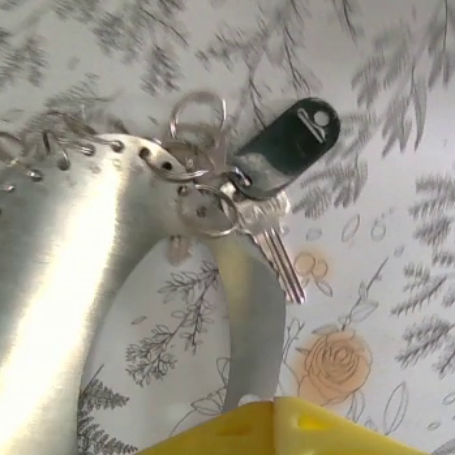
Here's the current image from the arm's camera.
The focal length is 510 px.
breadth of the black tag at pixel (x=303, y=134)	0.022 meters
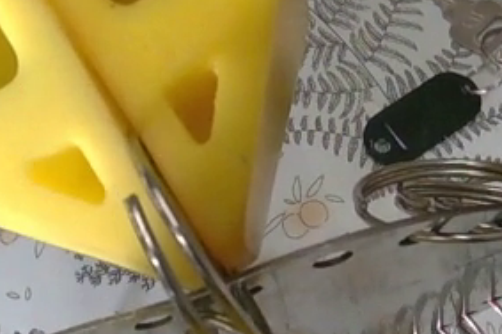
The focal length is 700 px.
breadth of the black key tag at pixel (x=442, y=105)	0.022 meters
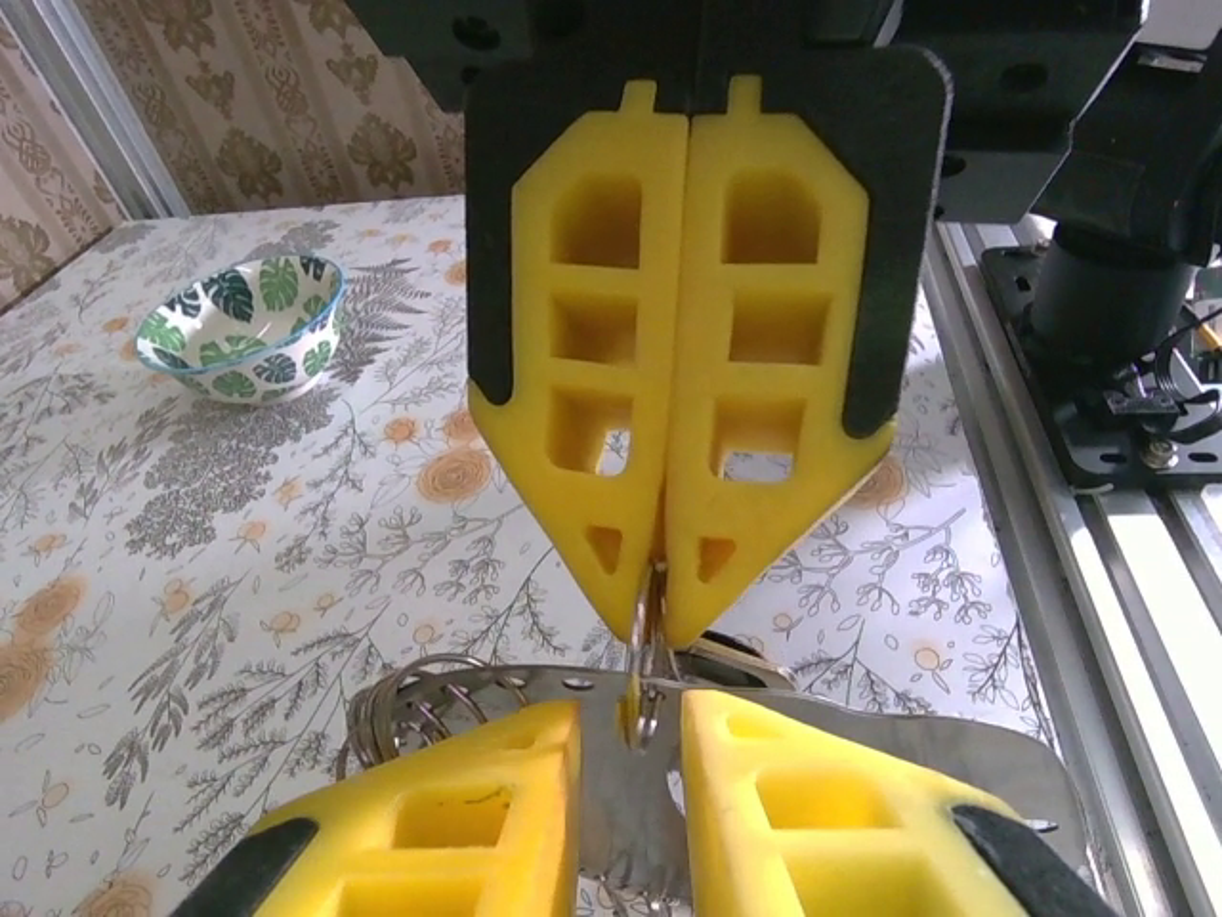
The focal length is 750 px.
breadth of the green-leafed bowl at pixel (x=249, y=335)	0.115 meters
